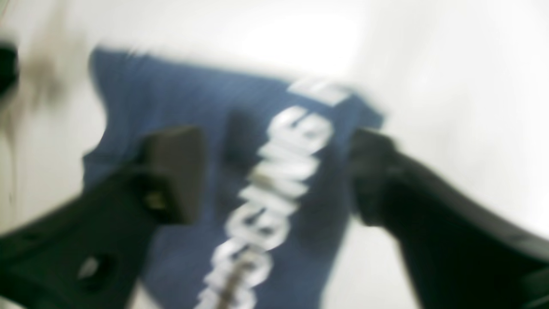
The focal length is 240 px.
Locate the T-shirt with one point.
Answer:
(171, 94)

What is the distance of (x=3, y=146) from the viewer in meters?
0.32

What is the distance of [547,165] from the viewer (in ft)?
0.53

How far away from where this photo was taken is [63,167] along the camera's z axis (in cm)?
29.1

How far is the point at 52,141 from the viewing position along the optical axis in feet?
0.98
